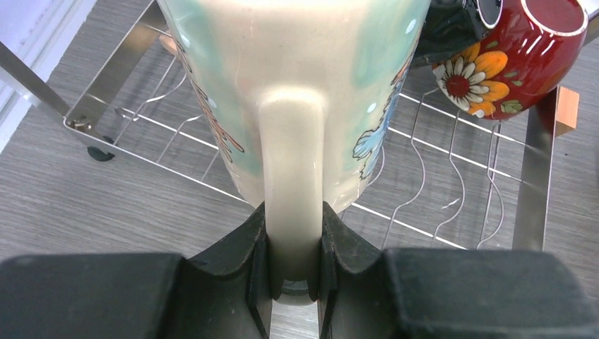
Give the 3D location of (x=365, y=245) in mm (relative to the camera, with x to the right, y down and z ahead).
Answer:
(20, 22, 91)

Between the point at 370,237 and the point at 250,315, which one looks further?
the point at 370,237

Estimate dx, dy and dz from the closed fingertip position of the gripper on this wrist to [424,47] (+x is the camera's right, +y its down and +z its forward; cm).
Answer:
(9.8, -11.2, 8.1)

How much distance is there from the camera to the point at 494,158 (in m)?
0.34

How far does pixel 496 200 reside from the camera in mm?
323

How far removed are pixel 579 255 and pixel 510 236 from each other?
77mm

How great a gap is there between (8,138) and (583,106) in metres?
0.64

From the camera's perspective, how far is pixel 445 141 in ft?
1.11

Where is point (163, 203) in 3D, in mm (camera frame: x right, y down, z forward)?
(-125, 30, 279)

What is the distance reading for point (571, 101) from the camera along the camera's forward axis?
34.7cm

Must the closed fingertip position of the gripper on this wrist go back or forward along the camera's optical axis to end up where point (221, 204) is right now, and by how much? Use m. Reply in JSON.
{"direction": "forward", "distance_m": 0.136}

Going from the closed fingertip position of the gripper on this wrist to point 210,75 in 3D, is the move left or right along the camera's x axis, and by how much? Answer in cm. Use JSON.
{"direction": "left", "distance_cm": 2.0}

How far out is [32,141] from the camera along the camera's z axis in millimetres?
281

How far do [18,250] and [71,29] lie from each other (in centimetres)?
23.0

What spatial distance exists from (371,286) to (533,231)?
27.0 cm

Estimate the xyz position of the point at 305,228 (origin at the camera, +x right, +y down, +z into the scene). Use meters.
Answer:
(0.002, 0.018, 0.096)

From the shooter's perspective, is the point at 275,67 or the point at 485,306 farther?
the point at 275,67

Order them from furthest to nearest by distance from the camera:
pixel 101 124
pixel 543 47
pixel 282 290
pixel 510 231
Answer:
pixel 510 231 > pixel 101 124 > pixel 543 47 > pixel 282 290

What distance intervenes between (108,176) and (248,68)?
0.27 metres

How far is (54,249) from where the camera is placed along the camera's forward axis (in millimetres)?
256

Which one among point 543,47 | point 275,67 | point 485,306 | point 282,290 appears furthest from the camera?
point 543,47

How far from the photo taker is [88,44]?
1.043 ft

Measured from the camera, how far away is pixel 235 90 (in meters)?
0.08

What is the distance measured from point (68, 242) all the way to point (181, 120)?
0.479ft

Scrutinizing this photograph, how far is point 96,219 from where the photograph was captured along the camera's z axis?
268 millimetres

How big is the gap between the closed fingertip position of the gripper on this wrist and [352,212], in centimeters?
16.0

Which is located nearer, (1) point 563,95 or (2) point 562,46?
(2) point 562,46
